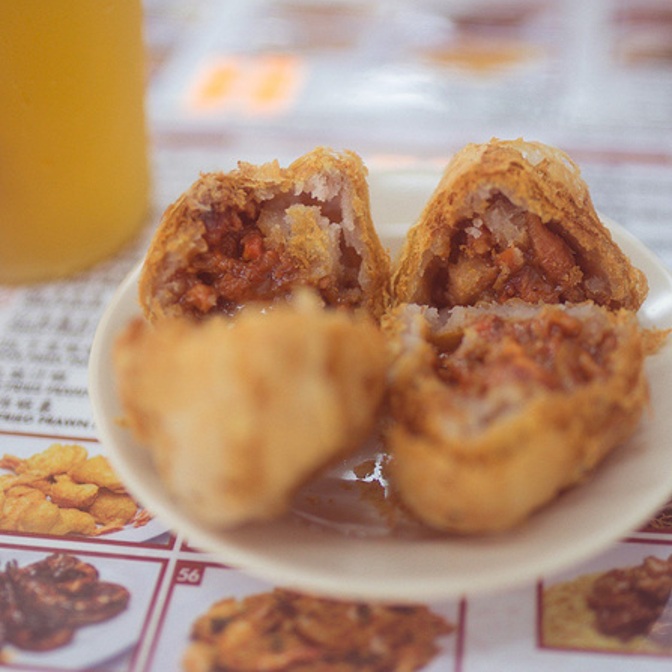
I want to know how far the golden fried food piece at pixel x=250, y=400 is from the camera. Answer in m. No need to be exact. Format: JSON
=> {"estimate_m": 0.28}
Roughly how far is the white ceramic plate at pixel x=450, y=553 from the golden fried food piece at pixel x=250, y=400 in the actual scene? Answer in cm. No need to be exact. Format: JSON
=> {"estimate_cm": 6}
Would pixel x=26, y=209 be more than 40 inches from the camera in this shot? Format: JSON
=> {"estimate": false}
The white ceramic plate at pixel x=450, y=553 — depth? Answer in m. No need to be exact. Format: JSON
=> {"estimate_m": 0.29}
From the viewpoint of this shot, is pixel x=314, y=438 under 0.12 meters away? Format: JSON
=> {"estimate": false}
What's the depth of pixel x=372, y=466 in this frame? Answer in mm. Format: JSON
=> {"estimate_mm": 343}
